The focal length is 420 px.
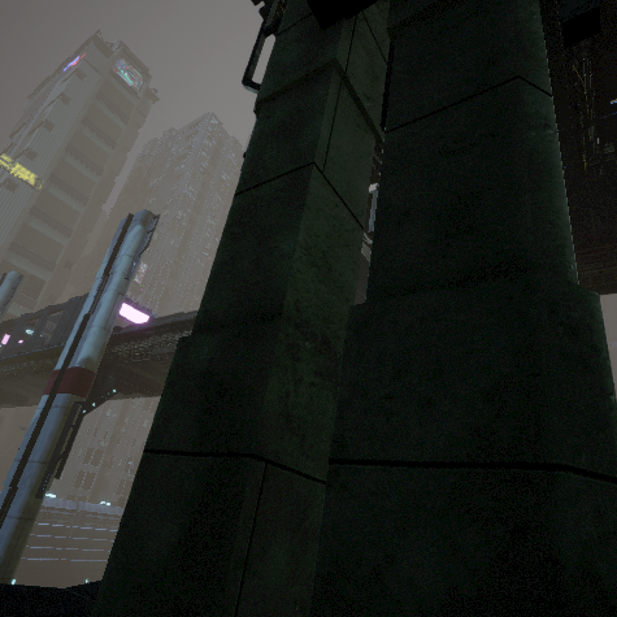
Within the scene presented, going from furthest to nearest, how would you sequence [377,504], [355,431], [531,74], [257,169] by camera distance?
[257,169] > [531,74] > [355,431] > [377,504]

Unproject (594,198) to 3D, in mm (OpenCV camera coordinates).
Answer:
(7193, -2758, 10283)

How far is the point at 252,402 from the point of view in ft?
6.09

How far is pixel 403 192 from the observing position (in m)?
2.02

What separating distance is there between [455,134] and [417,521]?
5.65 feet

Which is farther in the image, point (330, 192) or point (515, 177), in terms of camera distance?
point (330, 192)

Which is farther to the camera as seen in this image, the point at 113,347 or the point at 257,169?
the point at 113,347

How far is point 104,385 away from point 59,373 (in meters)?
1.77

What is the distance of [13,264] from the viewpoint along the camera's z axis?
56.0m

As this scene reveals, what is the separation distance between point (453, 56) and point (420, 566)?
8.06 ft

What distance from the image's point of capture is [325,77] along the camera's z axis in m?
3.05

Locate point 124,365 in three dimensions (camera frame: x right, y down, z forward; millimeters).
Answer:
(-8186, 2597, 18861)

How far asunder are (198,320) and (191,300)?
2942 inches

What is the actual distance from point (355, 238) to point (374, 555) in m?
2.09

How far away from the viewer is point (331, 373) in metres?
2.30

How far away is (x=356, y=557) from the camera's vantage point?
1.26 m

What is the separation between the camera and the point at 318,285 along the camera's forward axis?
2428 mm

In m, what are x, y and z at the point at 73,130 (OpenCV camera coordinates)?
(-34.89, -26.30, 65.85)

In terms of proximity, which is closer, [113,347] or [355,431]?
[355,431]

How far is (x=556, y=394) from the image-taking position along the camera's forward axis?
1.17m

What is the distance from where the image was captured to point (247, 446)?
1.75 meters

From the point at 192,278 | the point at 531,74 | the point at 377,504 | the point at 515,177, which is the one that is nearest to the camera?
the point at 377,504

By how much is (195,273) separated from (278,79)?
7579 cm
